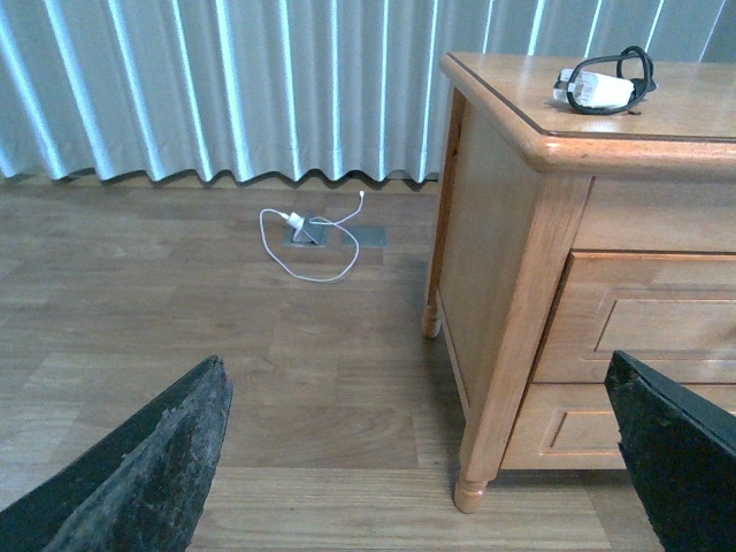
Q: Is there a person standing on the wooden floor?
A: No, there is not.
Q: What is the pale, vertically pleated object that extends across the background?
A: It is a curtain.
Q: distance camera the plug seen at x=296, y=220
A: 1329 mm
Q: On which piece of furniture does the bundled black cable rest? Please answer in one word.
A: Desk
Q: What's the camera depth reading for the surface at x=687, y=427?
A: 77 mm
